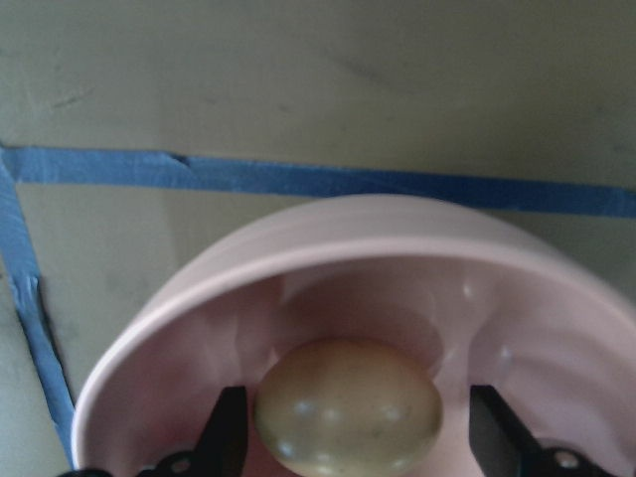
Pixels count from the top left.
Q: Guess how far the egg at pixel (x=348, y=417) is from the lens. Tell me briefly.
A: The egg at pixel (x=348, y=417) sits about 5.0 inches away.
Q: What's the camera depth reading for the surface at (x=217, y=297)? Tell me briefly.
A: The camera is 5.0 inches from the surface at (x=217, y=297).
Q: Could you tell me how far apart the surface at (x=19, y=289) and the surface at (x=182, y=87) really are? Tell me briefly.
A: Looks like 3.4 inches.
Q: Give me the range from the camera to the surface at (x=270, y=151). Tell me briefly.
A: The surface at (x=270, y=151) sits about 4.7 inches away.
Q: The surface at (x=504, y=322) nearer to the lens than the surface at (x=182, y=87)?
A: no
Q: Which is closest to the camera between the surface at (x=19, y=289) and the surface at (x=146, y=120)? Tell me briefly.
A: Pretty sure it's the surface at (x=146, y=120).
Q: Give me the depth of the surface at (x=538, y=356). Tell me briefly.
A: 5.1 inches from the camera.
